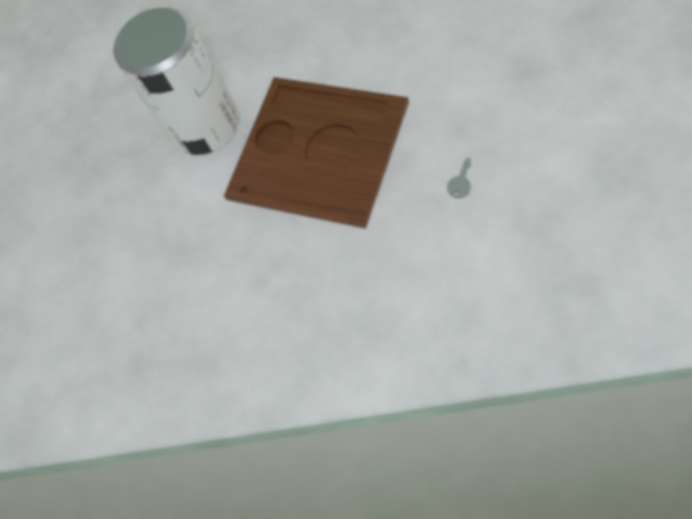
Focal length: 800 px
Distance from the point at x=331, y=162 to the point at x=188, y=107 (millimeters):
126 millimeters
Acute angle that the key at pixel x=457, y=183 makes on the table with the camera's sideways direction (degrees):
78°
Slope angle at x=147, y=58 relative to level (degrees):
0°
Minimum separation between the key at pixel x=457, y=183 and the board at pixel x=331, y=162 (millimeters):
54 millimeters
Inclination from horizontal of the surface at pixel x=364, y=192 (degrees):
0°
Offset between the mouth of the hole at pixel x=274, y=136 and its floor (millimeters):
7 millimeters
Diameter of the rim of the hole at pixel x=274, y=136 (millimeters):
35 millimeters
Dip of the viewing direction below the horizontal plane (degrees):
63°
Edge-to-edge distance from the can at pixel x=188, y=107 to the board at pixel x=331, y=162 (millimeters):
15 millimeters
